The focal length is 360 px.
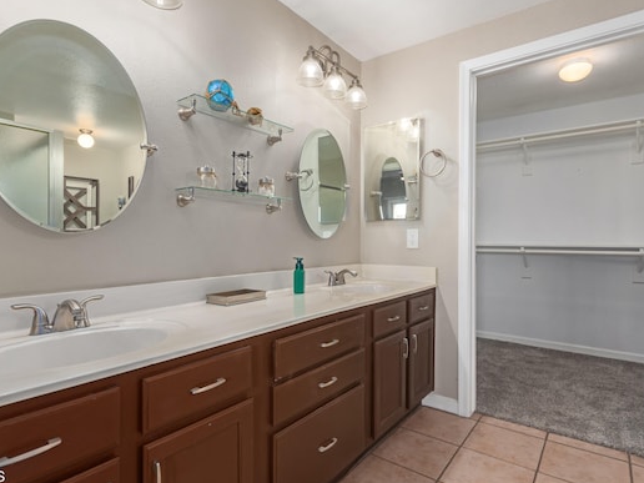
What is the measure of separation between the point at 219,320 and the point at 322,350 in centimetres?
43

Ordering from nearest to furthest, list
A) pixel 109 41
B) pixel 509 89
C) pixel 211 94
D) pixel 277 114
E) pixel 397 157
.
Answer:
pixel 109 41, pixel 211 94, pixel 277 114, pixel 397 157, pixel 509 89

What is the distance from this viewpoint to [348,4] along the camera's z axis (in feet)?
6.82

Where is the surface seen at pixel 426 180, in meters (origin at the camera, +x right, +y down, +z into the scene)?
(0.71, -0.42, 2.48)

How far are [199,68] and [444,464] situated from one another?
7.28 feet

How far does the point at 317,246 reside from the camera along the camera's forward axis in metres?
2.34

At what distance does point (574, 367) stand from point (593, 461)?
60.1 inches

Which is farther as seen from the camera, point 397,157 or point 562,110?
point 562,110

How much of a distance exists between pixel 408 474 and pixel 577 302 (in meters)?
2.76

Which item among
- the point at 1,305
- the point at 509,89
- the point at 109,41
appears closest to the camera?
the point at 1,305

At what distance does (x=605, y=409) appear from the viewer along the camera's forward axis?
2396mm

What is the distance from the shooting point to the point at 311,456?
1401mm

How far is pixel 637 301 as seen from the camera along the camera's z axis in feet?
10.8

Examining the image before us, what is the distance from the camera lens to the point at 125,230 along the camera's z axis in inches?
54.3

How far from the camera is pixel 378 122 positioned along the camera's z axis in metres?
2.70

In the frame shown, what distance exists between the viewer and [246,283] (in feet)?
5.97

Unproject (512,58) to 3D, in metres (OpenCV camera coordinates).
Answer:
(1.13, -1.09, 2.16)

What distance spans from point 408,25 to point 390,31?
125mm

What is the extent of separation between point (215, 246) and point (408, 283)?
1298mm

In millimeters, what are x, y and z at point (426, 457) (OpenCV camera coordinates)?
(526, 1092, 1882)

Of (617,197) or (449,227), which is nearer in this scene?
(449,227)

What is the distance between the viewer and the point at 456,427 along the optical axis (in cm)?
219

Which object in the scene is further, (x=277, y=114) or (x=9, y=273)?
(x=277, y=114)
